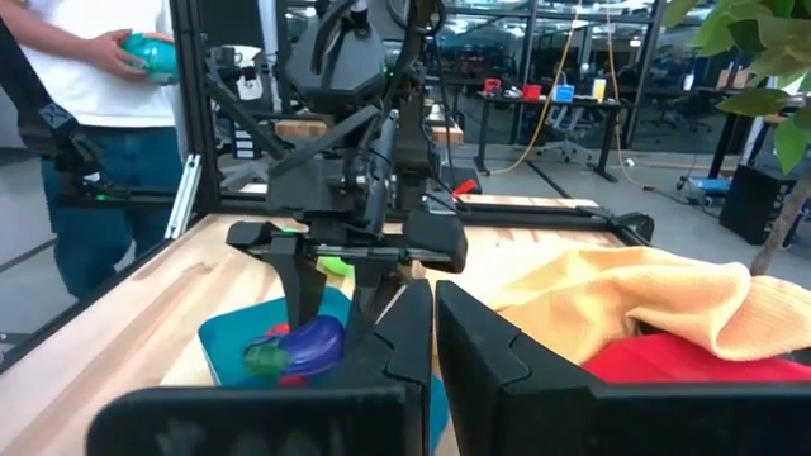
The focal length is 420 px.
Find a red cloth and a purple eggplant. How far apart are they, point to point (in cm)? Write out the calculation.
Red cloth: pixel (657, 359), depth: about 28.1 cm
Purple eggplant: pixel (302, 352), depth: about 25.7 cm
Gap in the image plane: about 23.7 cm
Depth gap = 28.1 - 25.7 = 2.4 cm
Straight-line distance = sqrt(gap in the image plane^2 + depth gap^2) = sqrt(23.7^2 + 2.4^2) = 23.8 cm
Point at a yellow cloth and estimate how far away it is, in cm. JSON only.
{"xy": [603, 289], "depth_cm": 32.6}
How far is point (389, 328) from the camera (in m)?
0.077
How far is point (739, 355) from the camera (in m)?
0.252
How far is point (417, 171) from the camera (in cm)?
72.3
